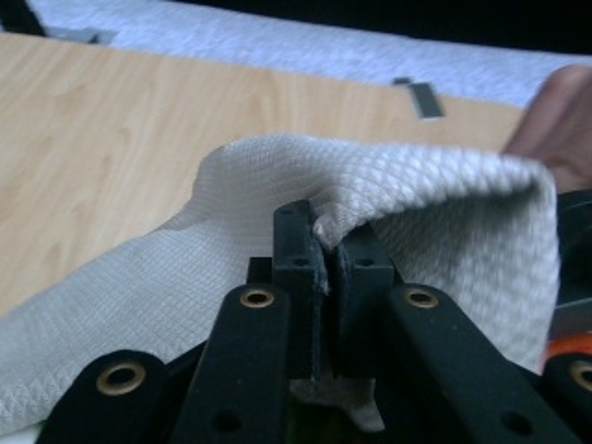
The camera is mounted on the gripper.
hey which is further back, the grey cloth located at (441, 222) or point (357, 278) grey cloth located at (441, 222)
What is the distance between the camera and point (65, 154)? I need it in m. 0.32
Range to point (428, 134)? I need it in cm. 35
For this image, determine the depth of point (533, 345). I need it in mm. 99
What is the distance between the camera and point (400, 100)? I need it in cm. 37
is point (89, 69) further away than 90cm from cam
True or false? False.
